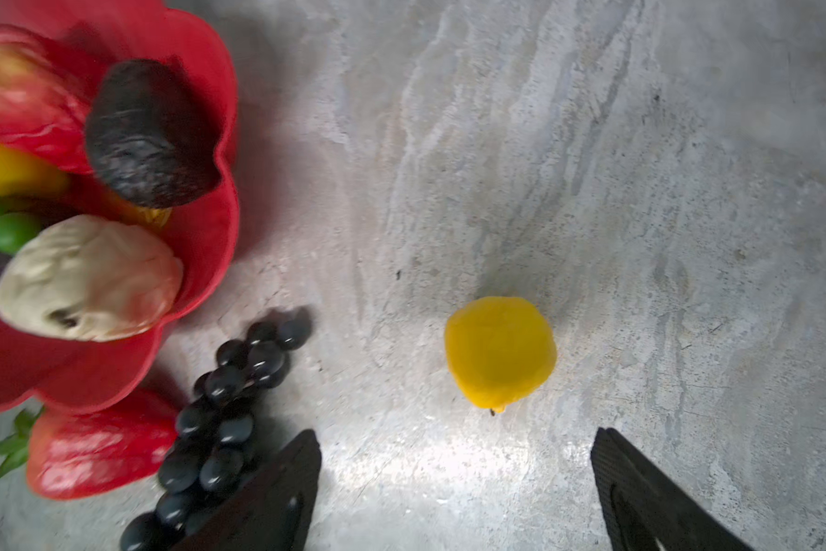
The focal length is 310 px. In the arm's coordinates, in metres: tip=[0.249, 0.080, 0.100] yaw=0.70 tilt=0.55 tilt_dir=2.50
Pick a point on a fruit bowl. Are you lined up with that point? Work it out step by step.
Fruit bowl: pixel (159, 37)
Spot straight below the gripper: (467, 393)
Gap right in the picture ≈ -0.194 m
Gap up in the picture ≈ 0.189 m
Picture right, in the arm's axes = (cos(yaw), sin(yaw)) = (cos(0.70), sin(0.70)) = (0.765, 0.644)
Picture up, in the arm's axes = (-sin(yaw), cos(yaw)) = (-0.644, 0.765)
Move = gap right · picture right + gap up · picture up = -0.194 · (0.765, 0.644) + 0.189 · (-0.644, 0.765) = (-0.270, 0.020) m
Goal = tip + move = (0.249, 0.080) + (-0.270, 0.020) = (-0.021, 0.100) m
Length of the move = √((-0.270)² + 0.020²) = 0.271 m
Lined up (within 0.02 m)? 0.271 ≥ 0.02, so no
